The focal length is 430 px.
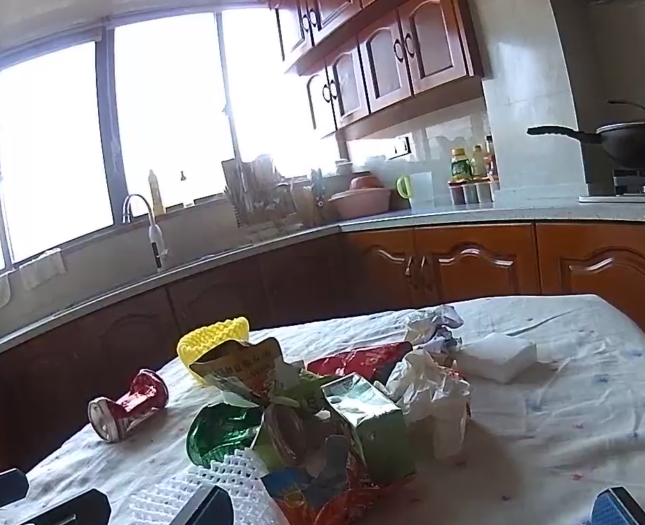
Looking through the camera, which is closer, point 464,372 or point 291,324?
point 464,372

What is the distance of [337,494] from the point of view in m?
0.206

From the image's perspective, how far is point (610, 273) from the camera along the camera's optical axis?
71.8 cm

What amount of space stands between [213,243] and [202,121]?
0.733 meters

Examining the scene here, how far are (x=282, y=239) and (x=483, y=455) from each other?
1.344m

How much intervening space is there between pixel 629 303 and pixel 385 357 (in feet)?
2.101

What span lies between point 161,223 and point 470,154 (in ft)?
4.189

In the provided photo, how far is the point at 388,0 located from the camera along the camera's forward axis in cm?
138.7

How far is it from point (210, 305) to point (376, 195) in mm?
924

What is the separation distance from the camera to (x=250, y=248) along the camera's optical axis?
149.7cm

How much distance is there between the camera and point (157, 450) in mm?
349

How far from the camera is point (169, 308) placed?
1.377 meters

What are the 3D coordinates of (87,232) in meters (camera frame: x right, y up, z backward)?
(-1.103, 0.200, -1.828)

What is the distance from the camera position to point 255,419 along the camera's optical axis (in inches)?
11.88

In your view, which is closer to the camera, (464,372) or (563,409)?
(563,409)

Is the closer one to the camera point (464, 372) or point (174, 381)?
point (464, 372)

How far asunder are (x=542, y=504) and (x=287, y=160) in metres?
2.009

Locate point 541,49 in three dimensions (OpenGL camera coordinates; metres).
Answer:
(0.559, 0.645, -1.016)

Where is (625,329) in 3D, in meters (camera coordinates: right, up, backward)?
(0.300, -0.054, -0.356)

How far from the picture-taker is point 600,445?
202 millimetres

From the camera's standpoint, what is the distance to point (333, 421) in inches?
10.42

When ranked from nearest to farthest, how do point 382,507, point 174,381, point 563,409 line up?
point 382,507 < point 563,409 < point 174,381

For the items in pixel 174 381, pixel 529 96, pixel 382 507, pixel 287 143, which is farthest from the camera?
pixel 287 143
